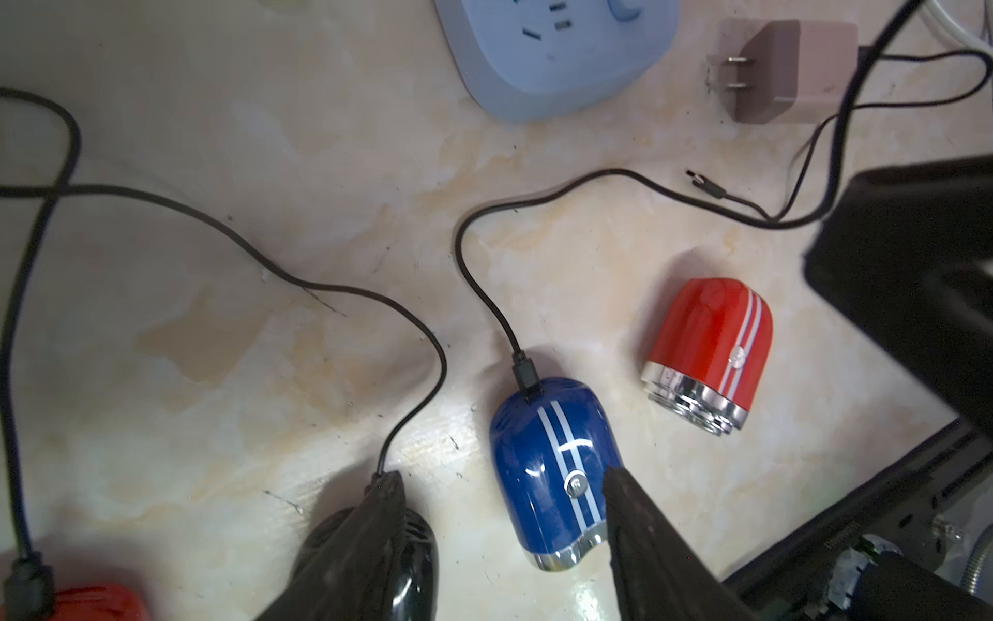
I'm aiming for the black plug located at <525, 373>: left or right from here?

That's right.

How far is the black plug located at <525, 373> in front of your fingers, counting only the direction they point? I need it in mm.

Looks like 59 mm.

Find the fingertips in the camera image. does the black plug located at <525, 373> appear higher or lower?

In the camera image, the black plug located at <525, 373> appears higher than the fingertips.

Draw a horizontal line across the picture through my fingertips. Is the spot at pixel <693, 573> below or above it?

The spot at pixel <693, 573> appears below the fingertips in the picture.

